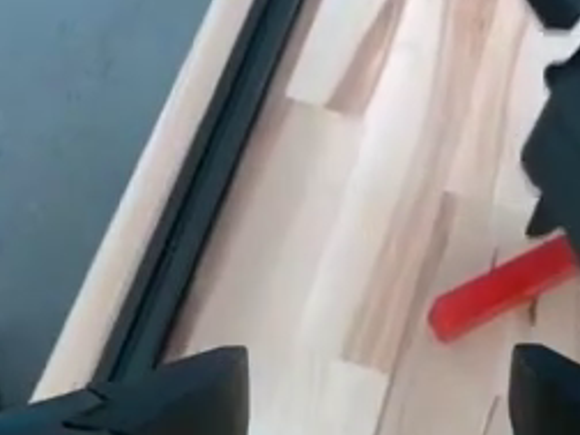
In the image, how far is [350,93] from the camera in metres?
0.370

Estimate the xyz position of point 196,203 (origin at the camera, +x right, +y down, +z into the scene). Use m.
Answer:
(-0.041, -0.006, 0.335)

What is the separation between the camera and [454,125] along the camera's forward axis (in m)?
0.363

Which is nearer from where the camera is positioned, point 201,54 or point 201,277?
point 201,277

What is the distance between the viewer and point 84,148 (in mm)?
1308

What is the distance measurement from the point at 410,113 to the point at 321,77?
4.8cm

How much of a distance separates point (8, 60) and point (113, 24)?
203 mm

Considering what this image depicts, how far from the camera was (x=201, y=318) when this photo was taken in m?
0.325

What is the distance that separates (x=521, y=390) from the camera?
3.93 inches

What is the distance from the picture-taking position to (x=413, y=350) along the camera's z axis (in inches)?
12.52

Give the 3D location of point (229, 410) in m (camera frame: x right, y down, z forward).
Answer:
(-0.007, 0.023, 0.090)

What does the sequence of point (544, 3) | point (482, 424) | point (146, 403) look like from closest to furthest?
point (146, 403)
point (544, 3)
point (482, 424)

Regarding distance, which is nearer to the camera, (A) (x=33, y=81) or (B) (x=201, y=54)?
(B) (x=201, y=54)

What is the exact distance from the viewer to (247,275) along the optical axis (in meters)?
0.333

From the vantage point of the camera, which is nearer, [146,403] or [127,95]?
[146,403]

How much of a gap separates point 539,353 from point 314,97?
0.281 metres

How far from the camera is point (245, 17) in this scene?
1.218ft

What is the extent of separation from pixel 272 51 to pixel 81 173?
98.3cm

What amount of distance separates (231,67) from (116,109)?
1.026m

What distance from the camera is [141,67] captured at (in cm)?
137.0

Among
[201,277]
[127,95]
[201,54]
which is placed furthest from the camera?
[127,95]

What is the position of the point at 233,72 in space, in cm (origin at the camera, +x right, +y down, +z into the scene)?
(-2.6, -6.8, 35.7)

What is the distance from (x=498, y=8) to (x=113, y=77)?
107.3 centimetres
